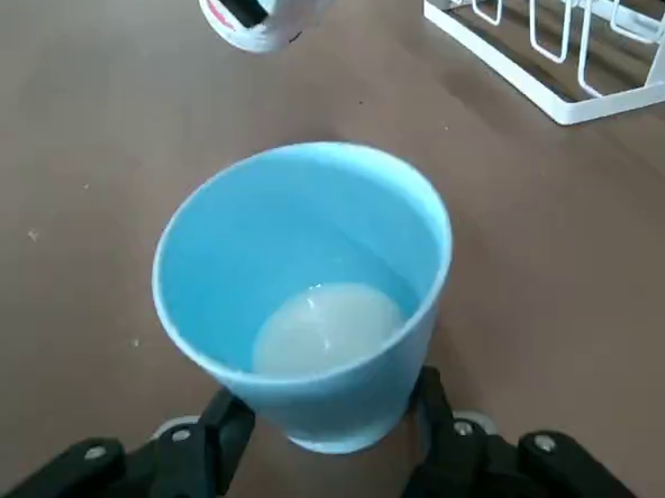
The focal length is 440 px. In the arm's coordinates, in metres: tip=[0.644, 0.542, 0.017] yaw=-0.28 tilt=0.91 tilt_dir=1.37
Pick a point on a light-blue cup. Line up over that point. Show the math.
Light-blue cup: at (303, 285)
Going straight down, the gripper lands at: (337, 382)
Gap right in the image: about -0.011 m
Gap up in the image: about 0.031 m
Image right, in the arm's axes = (cos(yaw), sin(yaw)) = (cos(-0.28), sin(-0.28)) = (0.961, -0.276)
Image up, in the arm's axes = (-sin(yaw), cos(yaw)) = (0.276, 0.961)
Move = gap right * image right + gap up * image up = -0.011 * (0.961, -0.276) + 0.031 * (0.276, 0.961) = (-0.002, 0.033) m
New position = tip + move = (0.644, 0.542) + (-0.002, 0.033) = (0.642, 0.575) m
Distance to move = sqrt((-0.002)^2 + 0.033^2) = 0.033 m
Lined up to begin with (within 0.02 m)? 0.033 >= 0.02, so no
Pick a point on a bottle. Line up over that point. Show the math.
Bottle: at (271, 0)
Going straight down, the gripper lands at: (337, 382)
Gap right in the image: about -0.017 m
Gap up in the image: about 0.114 m
Image right, in the arm's axes = (cos(yaw), sin(yaw)) = (cos(-0.28), sin(-0.28)) = (0.961, -0.276)
Image up, in the arm's axes = (-sin(yaw), cos(yaw)) = (0.276, 0.961)
Move = gap right * image right + gap up * image up = -0.017 * (0.961, -0.276) + 0.114 * (0.276, 0.961) = (0.015, 0.114) m
New position = tip + move = (0.644, 0.542) + (0.015, 0.114) = (0.659, 0.656) m
Distance to move = sqrt(0.015^2 + 0.114^2) = 0.115 m
Lined up to begin with (within 0.02 m)? 0.115 >= 0.02, so no
